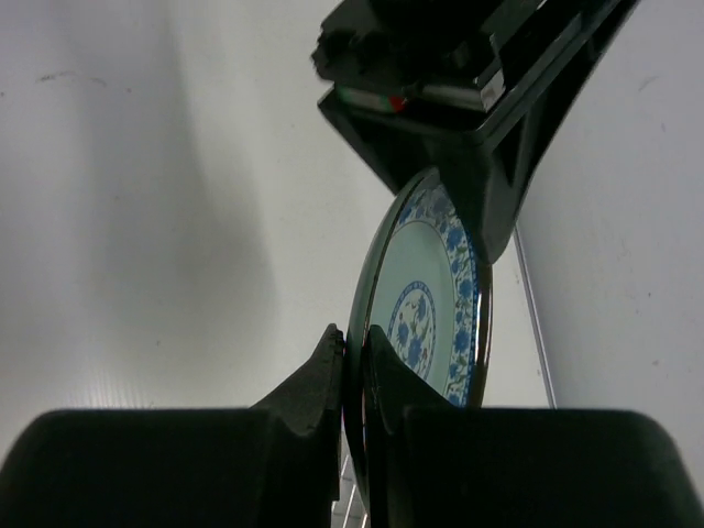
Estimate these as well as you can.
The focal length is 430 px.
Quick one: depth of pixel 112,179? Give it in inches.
12.4 in

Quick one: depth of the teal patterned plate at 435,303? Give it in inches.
7.6 in

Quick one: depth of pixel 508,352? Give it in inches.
23.9 in

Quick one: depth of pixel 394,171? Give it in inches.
6.4 in

